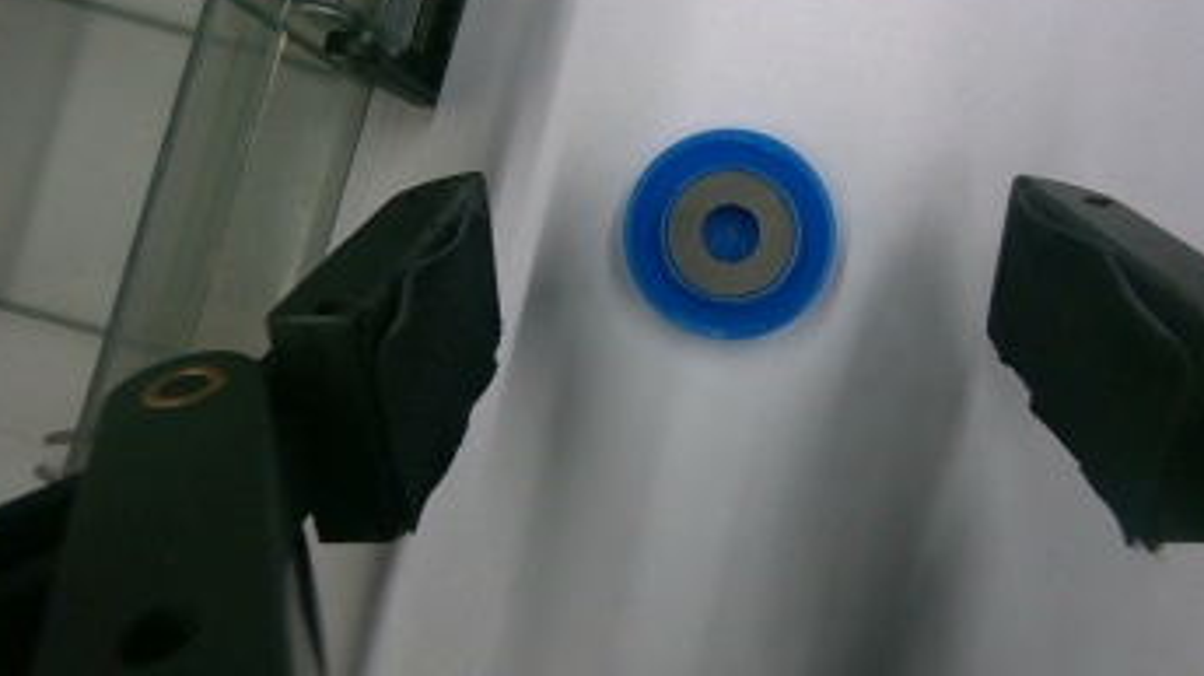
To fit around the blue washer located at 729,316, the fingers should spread 29 mm.
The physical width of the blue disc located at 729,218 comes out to 29 mm.
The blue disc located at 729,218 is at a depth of 108 mm.
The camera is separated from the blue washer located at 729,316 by 106 mm.
